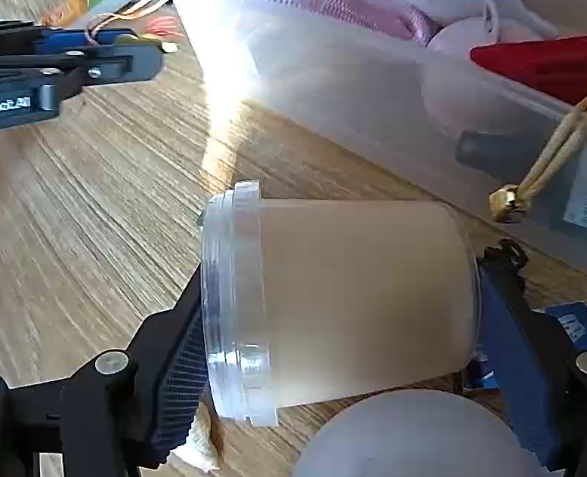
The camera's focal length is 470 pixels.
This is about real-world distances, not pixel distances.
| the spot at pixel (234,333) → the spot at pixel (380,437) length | 2.0 in |
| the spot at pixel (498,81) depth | 4.5 in |
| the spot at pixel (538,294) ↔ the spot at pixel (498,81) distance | 3.3 in |
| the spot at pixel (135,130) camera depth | 10.5 in |
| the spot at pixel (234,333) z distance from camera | 3.8 in |
